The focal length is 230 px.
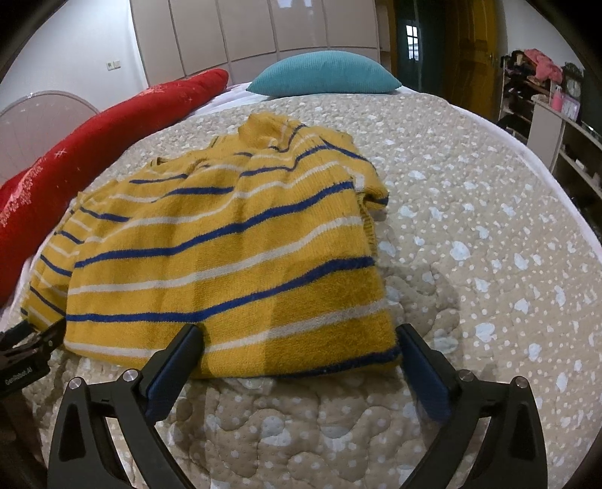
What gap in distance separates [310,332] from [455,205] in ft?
0.49

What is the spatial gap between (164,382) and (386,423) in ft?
0.30

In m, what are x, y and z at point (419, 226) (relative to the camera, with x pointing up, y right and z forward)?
(0.021, 0.081, 0.138)

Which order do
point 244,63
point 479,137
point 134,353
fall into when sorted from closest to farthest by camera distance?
1. point 134,353
2. point 479,137
3. point 244,63

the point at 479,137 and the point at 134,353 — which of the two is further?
the point at 479,137

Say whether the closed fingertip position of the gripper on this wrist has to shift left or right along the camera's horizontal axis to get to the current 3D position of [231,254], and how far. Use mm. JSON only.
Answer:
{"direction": "left", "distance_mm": 36}

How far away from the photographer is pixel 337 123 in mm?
291

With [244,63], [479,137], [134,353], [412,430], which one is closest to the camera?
[412,430]

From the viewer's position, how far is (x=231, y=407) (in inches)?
3.44

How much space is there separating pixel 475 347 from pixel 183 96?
94.0 cm

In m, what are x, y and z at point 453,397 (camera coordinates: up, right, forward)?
(-0.047, 0.052, 0.054)

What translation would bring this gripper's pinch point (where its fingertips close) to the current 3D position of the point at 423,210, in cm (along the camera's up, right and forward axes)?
(7.2, 9.1, 1.8)

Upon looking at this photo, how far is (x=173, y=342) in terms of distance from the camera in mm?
86

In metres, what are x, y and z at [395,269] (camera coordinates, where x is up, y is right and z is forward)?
(-0.006, 0.054, 0.119)

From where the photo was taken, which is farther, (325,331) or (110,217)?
(110,217)

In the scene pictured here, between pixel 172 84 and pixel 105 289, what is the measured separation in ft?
2.96

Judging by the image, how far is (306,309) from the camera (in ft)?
0.31

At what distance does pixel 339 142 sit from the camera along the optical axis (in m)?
0.17

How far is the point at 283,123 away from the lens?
180 mm

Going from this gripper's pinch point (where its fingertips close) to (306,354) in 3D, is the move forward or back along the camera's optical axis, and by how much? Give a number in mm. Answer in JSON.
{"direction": "back", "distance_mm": 41}

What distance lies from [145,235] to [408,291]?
0.519 feet

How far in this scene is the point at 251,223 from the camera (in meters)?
0.12

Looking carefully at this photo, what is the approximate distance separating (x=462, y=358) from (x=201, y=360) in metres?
0.12

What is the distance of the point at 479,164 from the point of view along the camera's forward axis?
187 mm

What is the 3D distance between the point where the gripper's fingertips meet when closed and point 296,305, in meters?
0.04

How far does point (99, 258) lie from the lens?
0.12 meters

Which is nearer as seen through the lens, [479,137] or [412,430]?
[412,430]
